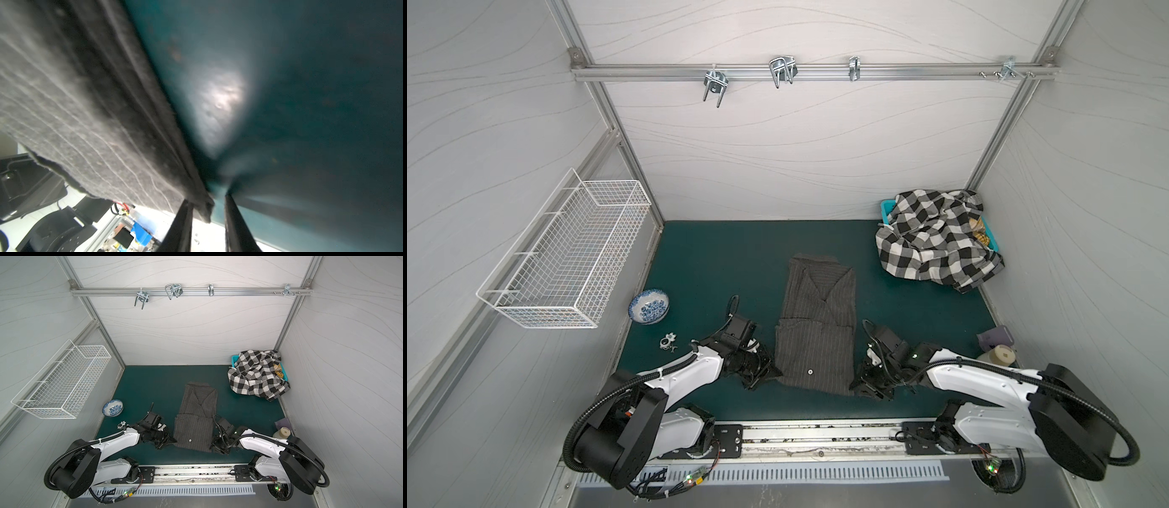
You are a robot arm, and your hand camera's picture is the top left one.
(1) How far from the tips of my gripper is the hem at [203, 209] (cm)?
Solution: 0.5 cm
